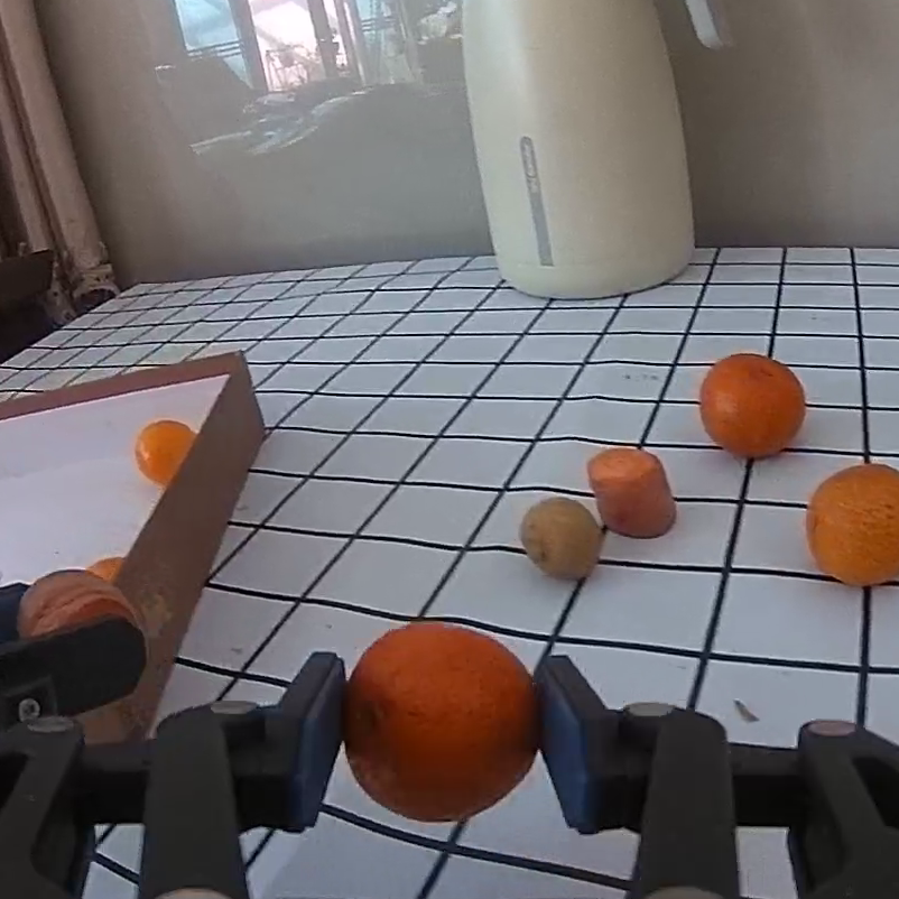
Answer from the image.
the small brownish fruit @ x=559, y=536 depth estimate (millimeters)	266
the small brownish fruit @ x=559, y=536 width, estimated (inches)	1.1
